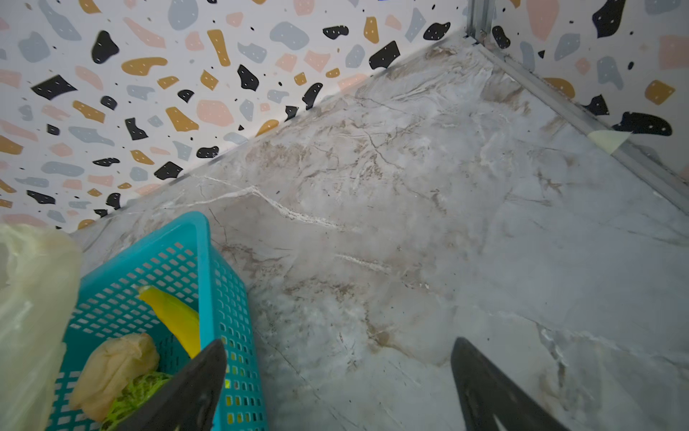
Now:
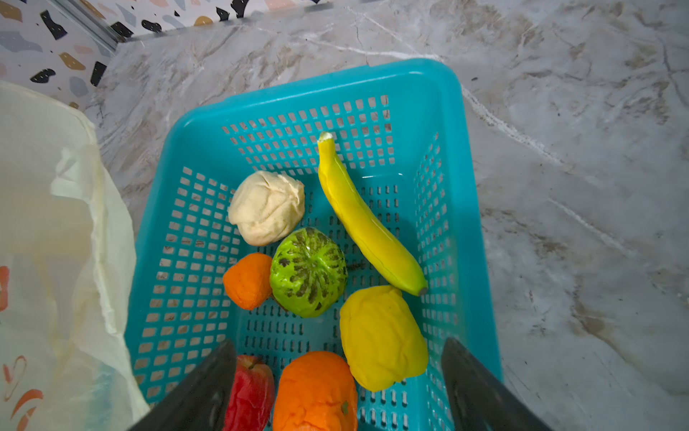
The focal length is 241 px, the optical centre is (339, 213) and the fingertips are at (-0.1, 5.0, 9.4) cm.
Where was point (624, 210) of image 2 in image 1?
[377, 241]
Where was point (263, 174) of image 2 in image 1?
[106, 344]
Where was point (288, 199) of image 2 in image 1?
[129, 355]
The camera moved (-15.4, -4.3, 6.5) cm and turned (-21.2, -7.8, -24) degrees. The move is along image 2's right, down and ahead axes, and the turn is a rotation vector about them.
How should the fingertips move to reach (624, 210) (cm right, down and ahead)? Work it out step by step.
Same point in image 1: (377, 241)
Lens distortion: small
With the camera's turn undone = (377, 241) rotated by (21.2, 7.8, 24) degrees = (415, 173)
Parallax in x = 415 − 624 = -209 px
Pixels from centre = 415 − 339 = 76 px
Depth = (focal length × move right − pixels from centre × move ahead) ÷ parallax = (241 × (-15.4) − 76 × 6.5) ÷ (-209) = (-3711.4 − 494) ÷ (-209) = -4205.4 ÷ (-209) = 20.1 cm
Right of the camera = (x − centre x) × depth ÷ focal length = (624 − 339) × 20.1 ÷ 241 = 23.8 cm
Down from the camera = (y − centre y) × depth ÷ focal length = (210 − 213) × 20.1 ÷ 241 = -0.3 cm
From the fingertips = (right, down, depth) − fingertips = (23.8, -0.3, 20.1) − (-0.1, 5.0, 9.4) = (23.9, -5.3, 10.7) cm
Between the fingers? no
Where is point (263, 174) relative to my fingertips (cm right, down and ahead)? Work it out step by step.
Same point in image 1: (106, 344)
Lens distortion: small
With the camera's turn undone = (106, 344) rotated by (21.2, 7.8, 24) degrees = (161, 158)
Parallax in x = 161 − 263 = -102 px
Pixels from centre = 161 − 339 = -178 px
Depth = (focal length × move right − pixels from centre × move ahead) ÷ parallax = (241 × (-15.4) − (-178) × 6.5) ÷ (-102) = (-3711.4 − (-1157)) ÷ (-102) = -2554.4 ÷ (-102) = 25.0 cm
Right of the camera ≈ -7.9 cm
Down from the camera ≈ -3.8 cm
From the fingertips = (right, down, depth) − fingertips = (-7.9, -3.8, 25.0) − (-0.1, 5.0, 9.4) = (-7.8, -8.8, 15.6) cm
Between the fingers? no
